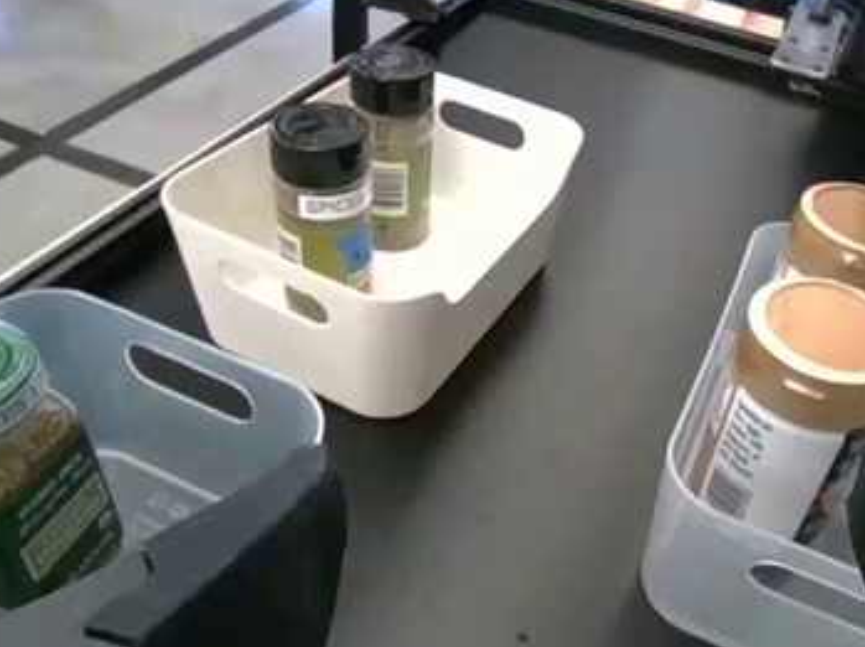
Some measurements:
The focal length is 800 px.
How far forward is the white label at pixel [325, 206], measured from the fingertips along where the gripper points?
271 mm.

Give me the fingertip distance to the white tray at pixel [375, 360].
258 mm.

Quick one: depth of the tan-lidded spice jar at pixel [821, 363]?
287 mm.

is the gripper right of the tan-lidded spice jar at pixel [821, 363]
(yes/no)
No.

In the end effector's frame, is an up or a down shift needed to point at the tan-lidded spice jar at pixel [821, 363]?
Down.

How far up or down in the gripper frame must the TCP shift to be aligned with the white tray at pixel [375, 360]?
72 mm down.

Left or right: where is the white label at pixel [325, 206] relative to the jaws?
Left.

